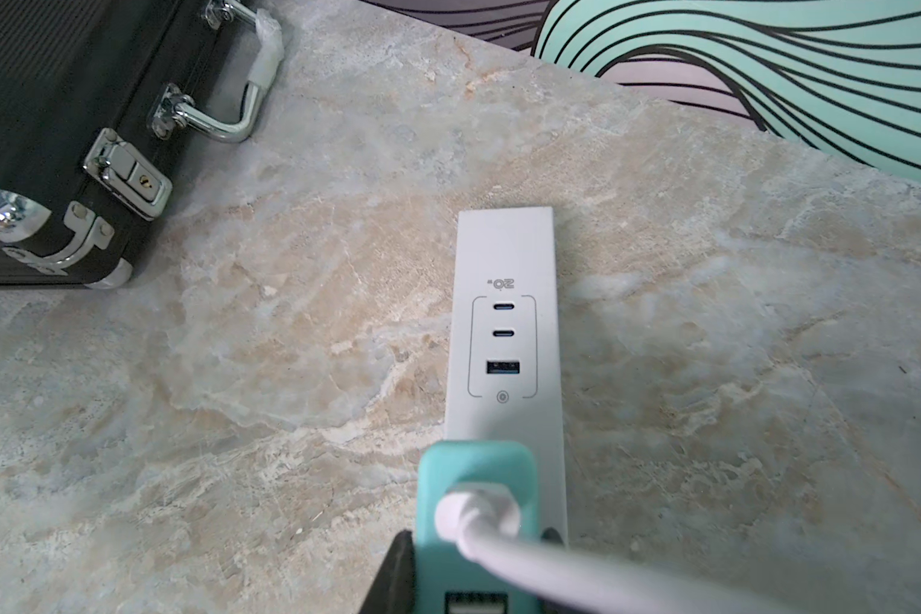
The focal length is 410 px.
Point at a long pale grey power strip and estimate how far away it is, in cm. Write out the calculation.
Pixel: (498, 406)
Edge pixels: (447, 379), (560, 374)
Size in pixels = sqrt((560 - 447)^2 + (379 - 374)^2) = 113 px
Physical size ≈ 4.2 cm
Distance = focal length * physical size / size in pixels = 410 * 4.2 / 113 = 15.2 cm
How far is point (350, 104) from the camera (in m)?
0.266
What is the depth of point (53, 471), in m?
0.188
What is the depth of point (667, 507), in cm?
15.9
